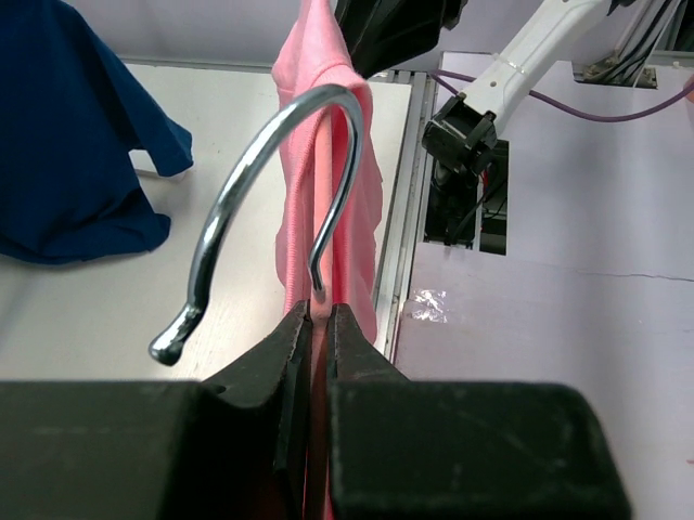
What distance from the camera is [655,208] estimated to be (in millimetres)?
609

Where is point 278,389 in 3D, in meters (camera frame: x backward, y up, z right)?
(-0.074, -0.022, -0.011)

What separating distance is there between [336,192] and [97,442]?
4.66 inches

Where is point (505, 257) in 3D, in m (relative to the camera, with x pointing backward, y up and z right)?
(-0.593, 0.010, 0.233)

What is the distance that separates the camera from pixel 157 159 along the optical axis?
53.6 centimetres

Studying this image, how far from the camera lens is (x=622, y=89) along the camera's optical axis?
705mm

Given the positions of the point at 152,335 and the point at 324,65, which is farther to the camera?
the point at 152,335

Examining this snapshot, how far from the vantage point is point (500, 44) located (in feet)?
2.423

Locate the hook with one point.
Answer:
(240, 173)

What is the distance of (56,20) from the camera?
0.402m

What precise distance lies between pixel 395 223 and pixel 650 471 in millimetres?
425

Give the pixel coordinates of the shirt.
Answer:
(338,161)

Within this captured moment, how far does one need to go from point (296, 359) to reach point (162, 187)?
67.3 centimetres

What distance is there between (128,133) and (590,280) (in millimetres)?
628

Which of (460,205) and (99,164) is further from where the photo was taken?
(460,205)

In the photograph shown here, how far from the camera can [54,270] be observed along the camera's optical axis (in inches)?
25.04

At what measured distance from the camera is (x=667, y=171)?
2.081 feet

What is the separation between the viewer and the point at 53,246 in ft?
1.976

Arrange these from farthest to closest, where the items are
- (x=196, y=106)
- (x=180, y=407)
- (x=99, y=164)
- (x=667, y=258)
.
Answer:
1. (x=196, y=106)
2. (x=667, y=258)
3. (x=99, y=164)
4. (x=180, y=407)
